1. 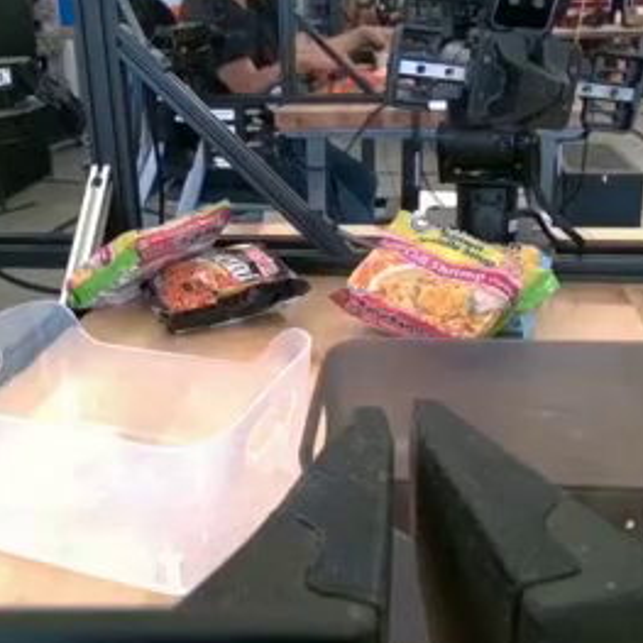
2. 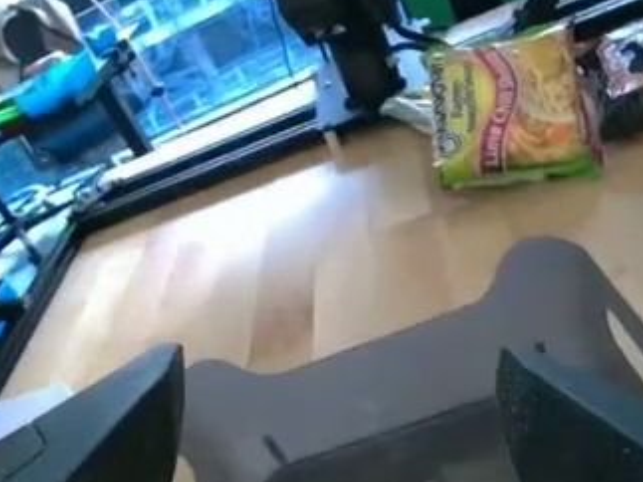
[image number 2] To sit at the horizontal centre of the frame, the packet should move left.
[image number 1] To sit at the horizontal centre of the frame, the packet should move right.
